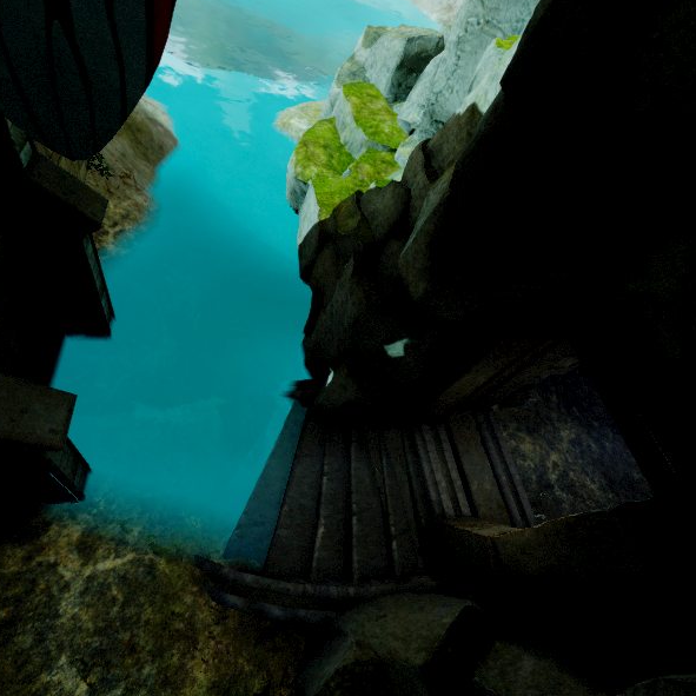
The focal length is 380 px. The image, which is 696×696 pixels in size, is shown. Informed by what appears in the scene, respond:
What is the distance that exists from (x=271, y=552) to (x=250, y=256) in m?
8.17

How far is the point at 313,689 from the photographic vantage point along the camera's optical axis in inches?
175

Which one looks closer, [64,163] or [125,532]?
[125,532]

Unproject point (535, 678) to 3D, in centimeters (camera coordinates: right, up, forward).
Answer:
(190, -336, 394)

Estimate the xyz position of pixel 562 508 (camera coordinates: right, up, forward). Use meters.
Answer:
(4.00, -2.99, 7.18)

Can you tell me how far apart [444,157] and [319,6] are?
127 ft

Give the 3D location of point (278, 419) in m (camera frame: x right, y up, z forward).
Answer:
(-1.58, -1.62, 8.54)

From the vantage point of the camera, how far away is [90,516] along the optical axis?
6.31 metres

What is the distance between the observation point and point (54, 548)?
19.1 feet

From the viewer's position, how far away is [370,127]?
1030 cm

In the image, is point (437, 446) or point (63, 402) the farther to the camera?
point (437, 446)

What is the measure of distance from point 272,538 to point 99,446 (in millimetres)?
3775

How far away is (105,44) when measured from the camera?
82.0 inches

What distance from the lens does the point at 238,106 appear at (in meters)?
15.5

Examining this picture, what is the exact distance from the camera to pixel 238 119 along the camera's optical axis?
15.0 metres

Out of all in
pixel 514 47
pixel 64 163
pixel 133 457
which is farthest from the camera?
pixel 64 163

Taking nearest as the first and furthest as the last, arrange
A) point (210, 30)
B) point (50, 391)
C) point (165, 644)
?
point (50, 391), point (165, 644), point (210, 30)

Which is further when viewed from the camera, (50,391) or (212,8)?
(212,8)

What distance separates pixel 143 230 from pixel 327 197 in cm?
517

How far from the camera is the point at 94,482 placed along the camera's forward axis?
265 inches

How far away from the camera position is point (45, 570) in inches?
219

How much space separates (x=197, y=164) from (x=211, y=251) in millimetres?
4253

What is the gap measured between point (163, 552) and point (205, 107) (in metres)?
15.7
